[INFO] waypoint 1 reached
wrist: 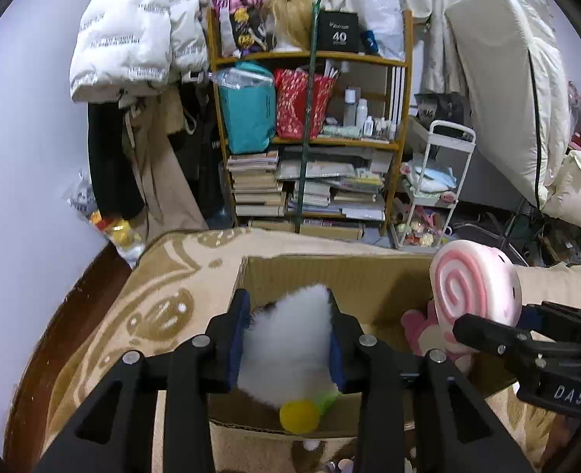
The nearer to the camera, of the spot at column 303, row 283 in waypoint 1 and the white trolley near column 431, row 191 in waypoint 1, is the spot at column 303, row 283 in waypoint 1.
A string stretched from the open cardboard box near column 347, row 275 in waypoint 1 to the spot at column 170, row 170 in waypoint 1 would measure 817 millimeters.
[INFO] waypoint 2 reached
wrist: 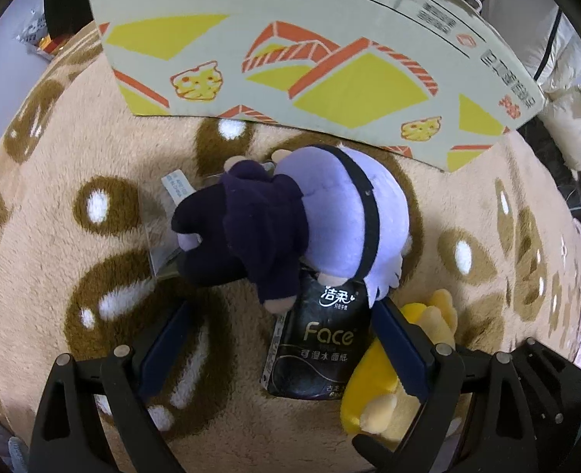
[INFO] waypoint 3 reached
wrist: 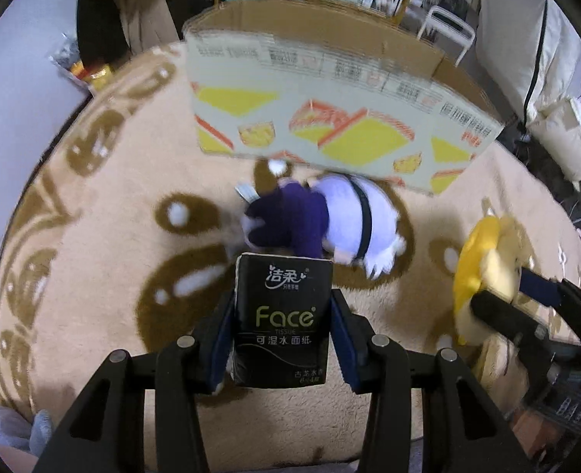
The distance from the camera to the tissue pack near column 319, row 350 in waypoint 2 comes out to 100 millimeters.
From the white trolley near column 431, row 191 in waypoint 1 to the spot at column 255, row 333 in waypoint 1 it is 841 millimeters.
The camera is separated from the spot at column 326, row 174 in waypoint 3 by 204 millimeters.
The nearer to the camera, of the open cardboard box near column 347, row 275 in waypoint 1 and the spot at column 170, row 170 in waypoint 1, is the open cardboard box near column 347, row 275 in waypoint 1.
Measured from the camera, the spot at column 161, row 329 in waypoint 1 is 257 millimeters away.
